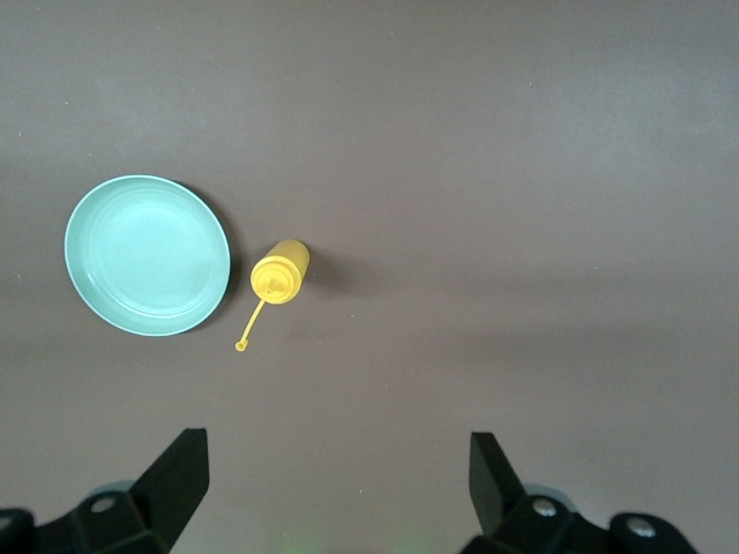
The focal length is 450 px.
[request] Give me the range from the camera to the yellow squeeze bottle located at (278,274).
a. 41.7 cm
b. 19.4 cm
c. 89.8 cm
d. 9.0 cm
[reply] a
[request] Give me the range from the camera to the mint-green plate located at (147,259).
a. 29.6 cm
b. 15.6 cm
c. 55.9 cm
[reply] c
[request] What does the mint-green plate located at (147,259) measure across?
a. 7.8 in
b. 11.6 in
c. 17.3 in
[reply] a
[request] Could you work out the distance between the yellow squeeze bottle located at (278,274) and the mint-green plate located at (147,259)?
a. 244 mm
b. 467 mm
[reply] a
